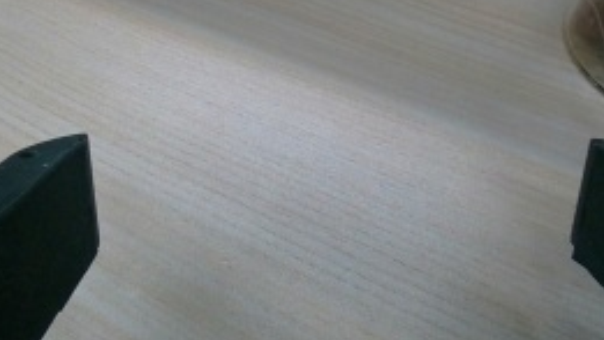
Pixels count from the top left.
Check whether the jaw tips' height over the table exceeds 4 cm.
No

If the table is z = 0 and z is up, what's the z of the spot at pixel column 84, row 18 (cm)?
It's 0.0 cm up.

